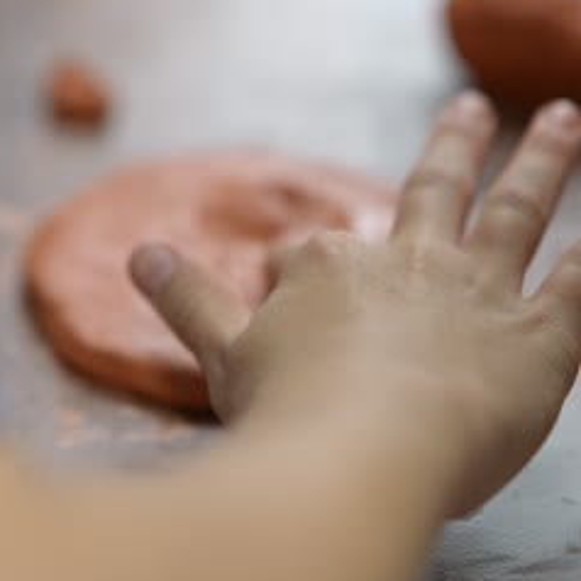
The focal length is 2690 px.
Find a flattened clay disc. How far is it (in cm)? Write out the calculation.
Position in the image: (194, 225)
Endpoints: (42, 323), (350, 172)
Apparent size = √((350 - 42)² + (323 - 172)²) = 343 px
Actual size ≈ 11.0 cm
Distance = focal length × actual size / apparent size = 2690 × 11.0 / 343 = 86.3 cm
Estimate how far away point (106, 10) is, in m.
1.05
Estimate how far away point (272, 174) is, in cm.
89.2
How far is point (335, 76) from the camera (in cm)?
99.2
